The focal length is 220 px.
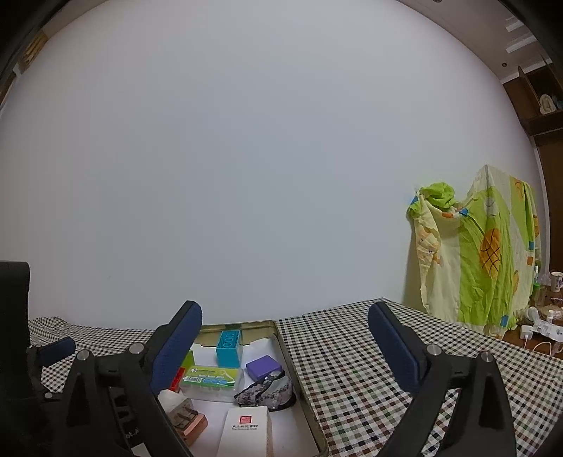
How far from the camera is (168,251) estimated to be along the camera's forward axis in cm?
41.7

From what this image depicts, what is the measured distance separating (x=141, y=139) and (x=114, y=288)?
0.37 meters

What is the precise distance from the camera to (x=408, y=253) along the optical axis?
1.687 feet

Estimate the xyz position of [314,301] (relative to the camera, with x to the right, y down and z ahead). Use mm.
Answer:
(60, 139, 482)

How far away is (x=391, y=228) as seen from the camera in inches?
19.51

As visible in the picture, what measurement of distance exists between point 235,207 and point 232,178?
6.3 centimetres

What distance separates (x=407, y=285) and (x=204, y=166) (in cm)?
59.1

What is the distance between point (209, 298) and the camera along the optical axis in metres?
0.44

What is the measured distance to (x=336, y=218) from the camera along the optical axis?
1.533 feet

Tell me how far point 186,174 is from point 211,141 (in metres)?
0.09

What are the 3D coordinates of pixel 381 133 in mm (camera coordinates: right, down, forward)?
(237, -274, 464)

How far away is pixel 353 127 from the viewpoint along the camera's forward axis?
1.481 feet

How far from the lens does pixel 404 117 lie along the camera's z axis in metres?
0.47

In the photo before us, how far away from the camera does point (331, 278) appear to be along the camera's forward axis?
48.2 cm

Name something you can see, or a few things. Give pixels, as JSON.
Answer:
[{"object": "white card box", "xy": [246, 432]}]
